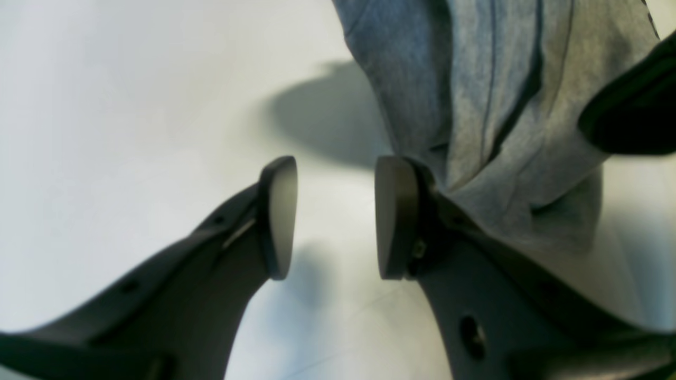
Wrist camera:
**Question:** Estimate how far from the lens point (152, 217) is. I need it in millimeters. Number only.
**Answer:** 142

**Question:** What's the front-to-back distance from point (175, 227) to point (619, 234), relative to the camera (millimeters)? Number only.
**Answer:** 33

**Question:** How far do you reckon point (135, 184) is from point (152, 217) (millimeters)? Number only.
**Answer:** 19

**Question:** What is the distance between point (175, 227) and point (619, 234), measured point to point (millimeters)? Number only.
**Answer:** 257

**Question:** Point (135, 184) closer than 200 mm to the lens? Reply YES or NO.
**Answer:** YES.

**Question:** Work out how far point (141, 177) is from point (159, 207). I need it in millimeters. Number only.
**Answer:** 19

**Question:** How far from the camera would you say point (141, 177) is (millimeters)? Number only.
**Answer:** 146

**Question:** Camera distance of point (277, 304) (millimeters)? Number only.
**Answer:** 141

